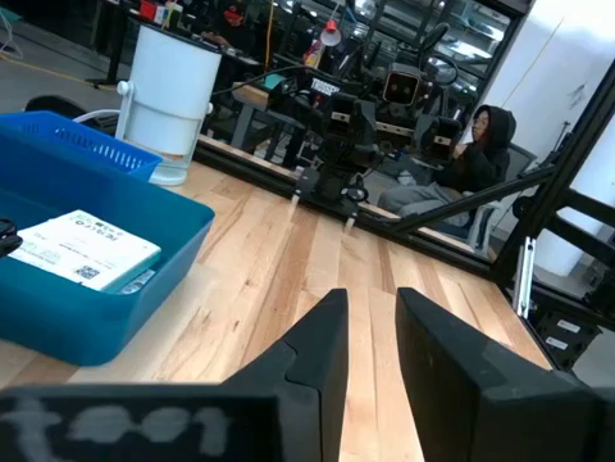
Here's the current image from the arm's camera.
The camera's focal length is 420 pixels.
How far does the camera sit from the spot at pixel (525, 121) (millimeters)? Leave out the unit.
3563
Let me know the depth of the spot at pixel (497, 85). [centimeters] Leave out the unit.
354.5
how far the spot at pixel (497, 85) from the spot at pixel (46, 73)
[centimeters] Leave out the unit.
396.2
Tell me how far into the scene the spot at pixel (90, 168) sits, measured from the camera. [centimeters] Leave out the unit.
42.3
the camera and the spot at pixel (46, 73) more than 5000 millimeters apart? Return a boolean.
false
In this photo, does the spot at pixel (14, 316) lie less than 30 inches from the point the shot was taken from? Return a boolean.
true
